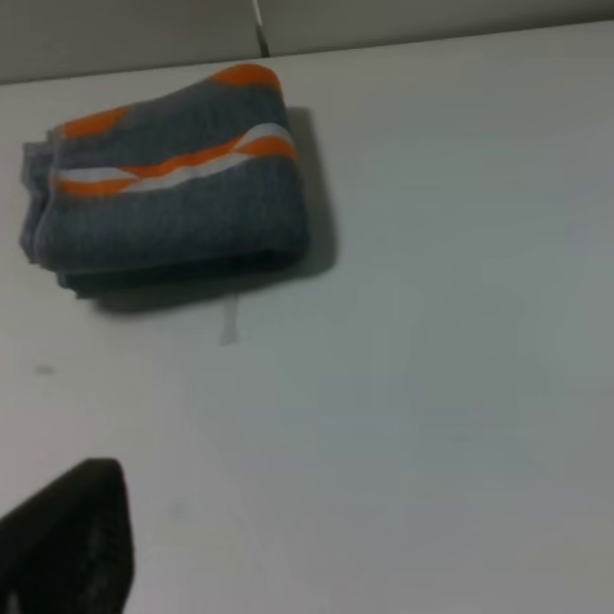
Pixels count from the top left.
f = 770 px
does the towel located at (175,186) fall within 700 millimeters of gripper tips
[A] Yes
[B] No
A
